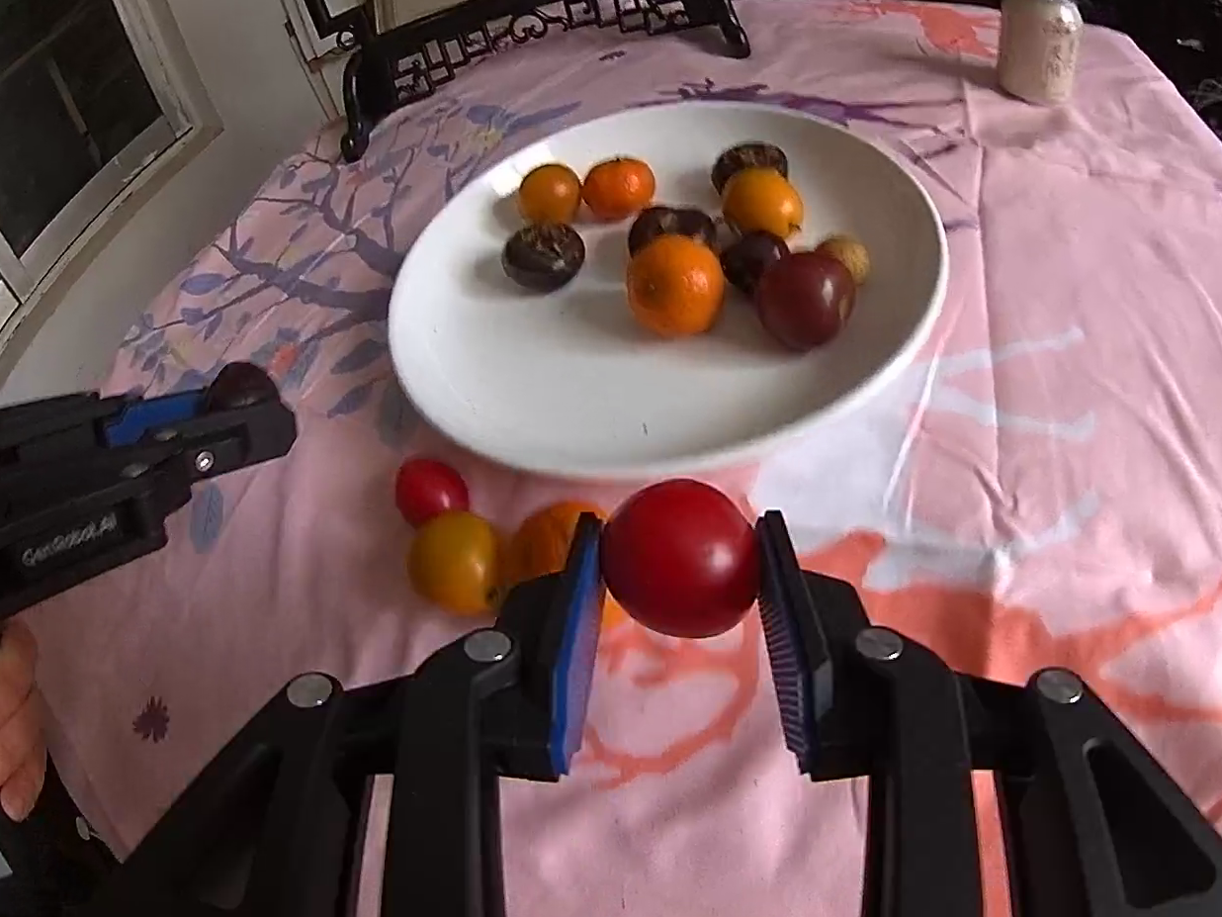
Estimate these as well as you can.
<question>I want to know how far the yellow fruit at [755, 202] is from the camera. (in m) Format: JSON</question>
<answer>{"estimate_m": 0.269}</answer>
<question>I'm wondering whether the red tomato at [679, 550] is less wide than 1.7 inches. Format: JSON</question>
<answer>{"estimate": true}</answer>
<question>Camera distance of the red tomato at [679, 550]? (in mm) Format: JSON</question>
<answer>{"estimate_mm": 105}</answer>
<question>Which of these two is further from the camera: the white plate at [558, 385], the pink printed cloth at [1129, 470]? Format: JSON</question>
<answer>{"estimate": "white plate"}</answer>
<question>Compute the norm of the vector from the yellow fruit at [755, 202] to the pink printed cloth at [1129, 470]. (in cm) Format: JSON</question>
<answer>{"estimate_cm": 19.8}</answer>
